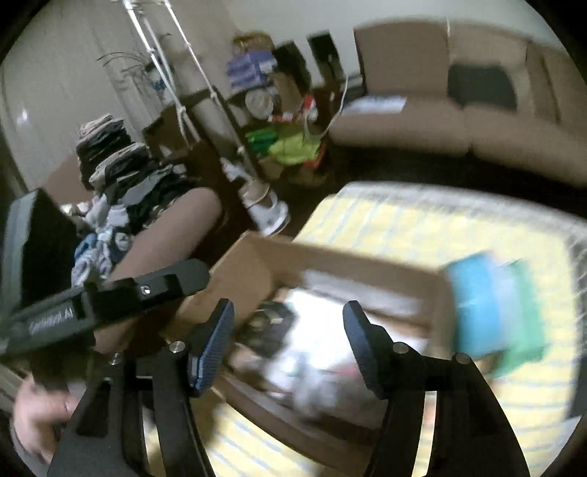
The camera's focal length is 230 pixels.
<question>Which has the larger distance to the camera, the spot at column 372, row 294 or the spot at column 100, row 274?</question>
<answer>The spot at column 100, row 274</answer>
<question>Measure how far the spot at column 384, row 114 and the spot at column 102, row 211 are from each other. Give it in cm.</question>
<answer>118.6 centimeters</answer>
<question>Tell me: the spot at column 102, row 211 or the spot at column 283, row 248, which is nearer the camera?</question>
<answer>The spot at column 283, row 248</answer>
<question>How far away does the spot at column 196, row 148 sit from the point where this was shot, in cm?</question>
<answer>69.2 centimeters</answer>
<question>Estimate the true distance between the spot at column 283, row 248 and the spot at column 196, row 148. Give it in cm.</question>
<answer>63.4 centimeters</answer>
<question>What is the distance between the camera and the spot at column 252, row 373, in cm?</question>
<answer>25.1 centimeters</answer>
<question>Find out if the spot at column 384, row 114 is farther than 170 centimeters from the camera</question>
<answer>No</answer>
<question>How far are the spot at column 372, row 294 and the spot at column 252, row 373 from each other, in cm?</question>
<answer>17.8 centimeters</answer>
